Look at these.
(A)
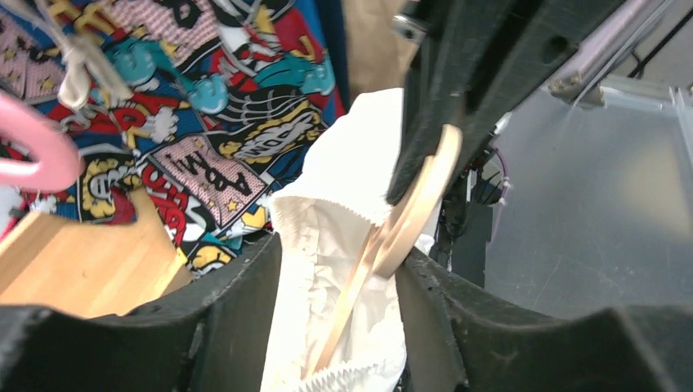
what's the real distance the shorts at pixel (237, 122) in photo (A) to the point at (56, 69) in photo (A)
0.215m
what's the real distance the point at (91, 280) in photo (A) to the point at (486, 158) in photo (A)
0.590m
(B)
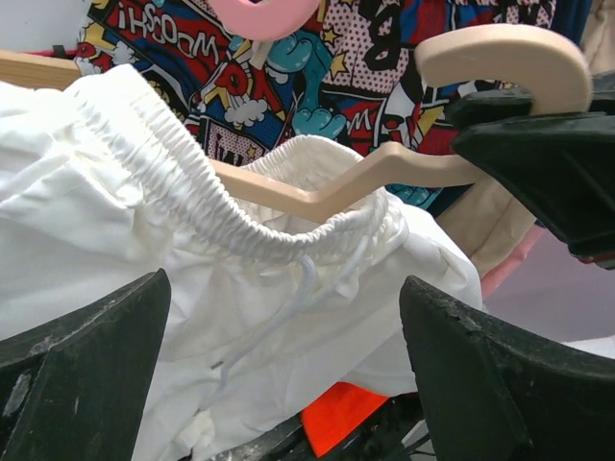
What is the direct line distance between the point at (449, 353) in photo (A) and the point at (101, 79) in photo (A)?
0.427m
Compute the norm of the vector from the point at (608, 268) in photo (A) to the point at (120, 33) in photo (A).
0.733m
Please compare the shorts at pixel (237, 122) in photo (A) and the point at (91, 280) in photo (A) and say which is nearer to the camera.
the shorts at pixel (237, 122) in photo (A)
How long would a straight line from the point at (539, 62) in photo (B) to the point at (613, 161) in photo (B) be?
0.053m
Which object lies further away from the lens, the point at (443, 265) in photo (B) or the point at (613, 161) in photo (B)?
the point at (443, 265) in photo (B)
